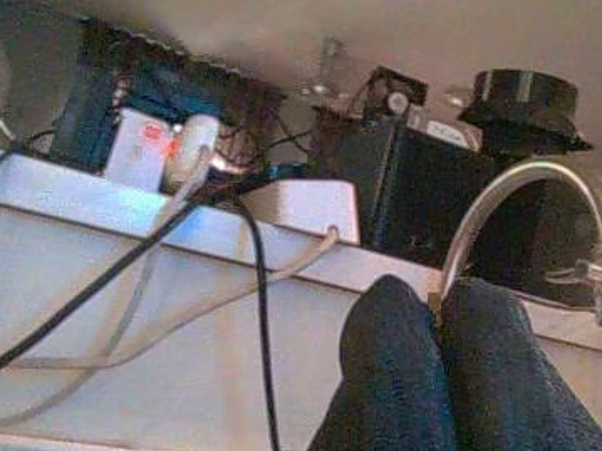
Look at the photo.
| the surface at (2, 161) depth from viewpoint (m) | 0.49 |
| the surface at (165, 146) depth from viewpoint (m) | 0.58 |
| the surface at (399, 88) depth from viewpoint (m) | 0.85 |
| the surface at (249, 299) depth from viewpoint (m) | 0.55 |
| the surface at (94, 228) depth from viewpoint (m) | 0.51 |
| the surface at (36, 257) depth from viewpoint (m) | 0.49 |
